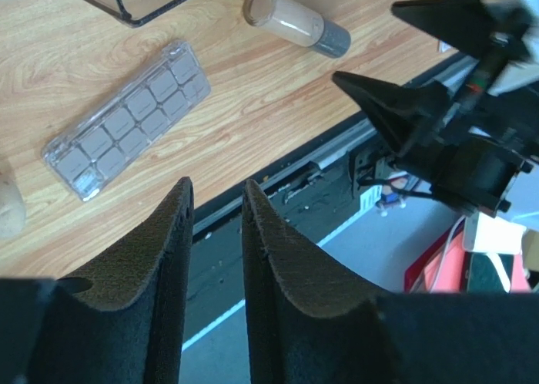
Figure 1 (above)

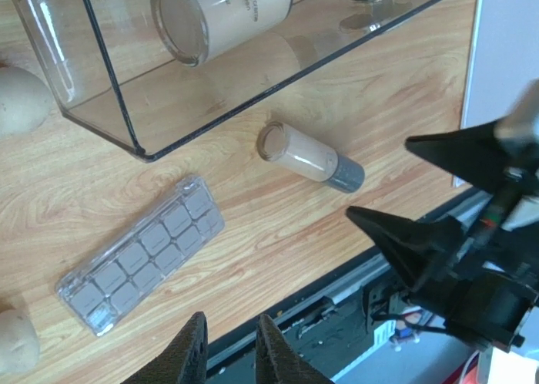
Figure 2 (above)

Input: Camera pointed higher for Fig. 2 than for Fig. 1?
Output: Yes.
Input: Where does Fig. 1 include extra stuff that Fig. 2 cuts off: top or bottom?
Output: Bottom.
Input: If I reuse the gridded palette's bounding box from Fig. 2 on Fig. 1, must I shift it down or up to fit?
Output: Up.
